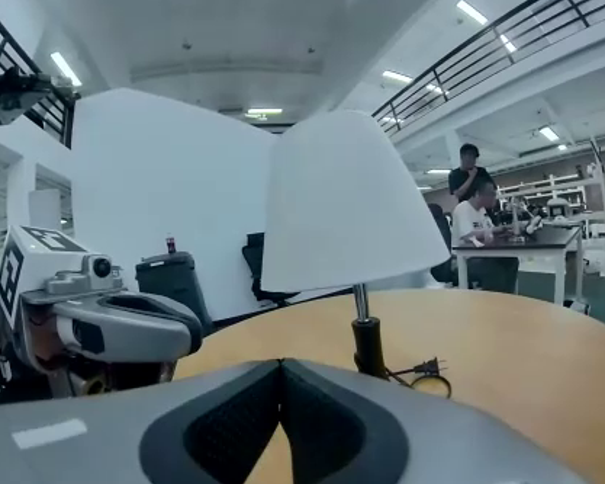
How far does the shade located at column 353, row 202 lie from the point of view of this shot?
Looks like 0.17 m.
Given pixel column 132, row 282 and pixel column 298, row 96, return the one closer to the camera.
Going with pixel column 132, row 282.
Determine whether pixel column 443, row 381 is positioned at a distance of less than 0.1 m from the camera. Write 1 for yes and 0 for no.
0
